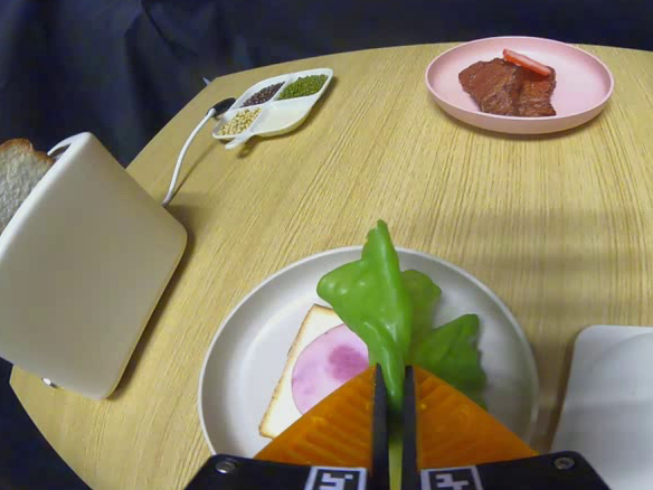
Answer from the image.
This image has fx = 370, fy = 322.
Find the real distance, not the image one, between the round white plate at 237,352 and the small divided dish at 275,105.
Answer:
Approximately 37.2cm
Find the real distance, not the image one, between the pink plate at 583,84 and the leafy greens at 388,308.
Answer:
Approximately 36.3cm
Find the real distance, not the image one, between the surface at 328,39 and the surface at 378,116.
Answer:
Approximately 43.6cm
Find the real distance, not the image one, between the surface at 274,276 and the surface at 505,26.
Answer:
Approximately 57.2cm
